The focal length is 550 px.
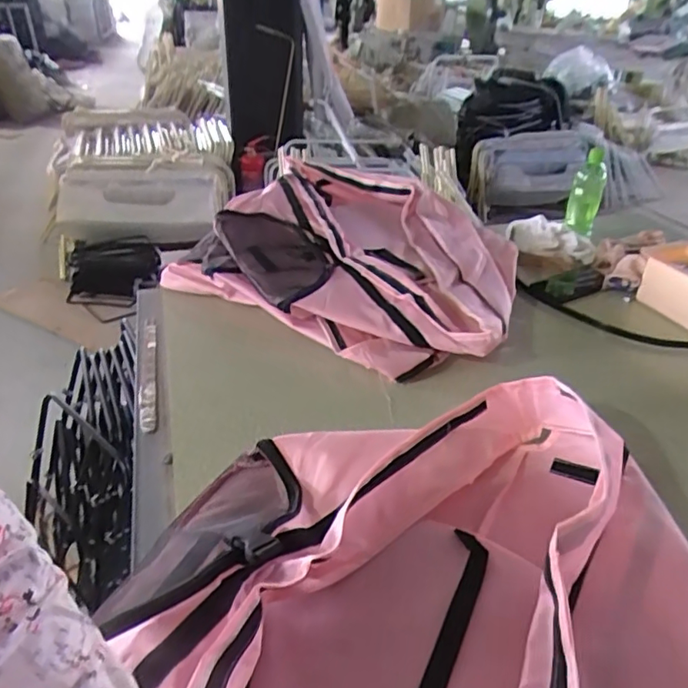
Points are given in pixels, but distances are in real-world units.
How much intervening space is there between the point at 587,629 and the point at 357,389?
0.433 m

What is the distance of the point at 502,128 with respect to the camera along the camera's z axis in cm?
257.6

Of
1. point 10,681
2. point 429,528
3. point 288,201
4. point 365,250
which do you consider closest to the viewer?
point 10,681

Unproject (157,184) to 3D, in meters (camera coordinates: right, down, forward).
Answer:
(-0.903, -0.772, 2.675)

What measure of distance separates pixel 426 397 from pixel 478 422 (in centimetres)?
13.0

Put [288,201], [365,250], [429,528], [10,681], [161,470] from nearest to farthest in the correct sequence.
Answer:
1. [10,681]
2. [429,528]
3. [161,470]
4. [365,250]
5. [288,201]

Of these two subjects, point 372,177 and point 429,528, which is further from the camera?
point 372,177

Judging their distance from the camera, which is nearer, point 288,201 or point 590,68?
point 288,201

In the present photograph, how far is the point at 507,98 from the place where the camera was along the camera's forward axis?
7.942ft

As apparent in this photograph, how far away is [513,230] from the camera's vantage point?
1.146 meters

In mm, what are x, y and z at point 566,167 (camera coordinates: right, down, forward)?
(969, -771, 2413)

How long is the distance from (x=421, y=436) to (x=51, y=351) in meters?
1.990

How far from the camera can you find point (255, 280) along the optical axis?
88.7cm

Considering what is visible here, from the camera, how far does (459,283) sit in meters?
0.933

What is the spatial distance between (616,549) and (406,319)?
41.7 centimetres

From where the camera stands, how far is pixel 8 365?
7.238 ft

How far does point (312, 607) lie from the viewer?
0.483 meters

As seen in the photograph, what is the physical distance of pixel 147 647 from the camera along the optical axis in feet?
1.283

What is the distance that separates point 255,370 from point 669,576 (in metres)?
0.649

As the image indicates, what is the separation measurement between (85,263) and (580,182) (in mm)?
2030

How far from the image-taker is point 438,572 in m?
0.515

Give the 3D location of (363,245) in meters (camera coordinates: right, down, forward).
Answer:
(0.035, -0.175, 0.987)

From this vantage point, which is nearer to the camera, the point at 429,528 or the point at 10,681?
the point at 10,681
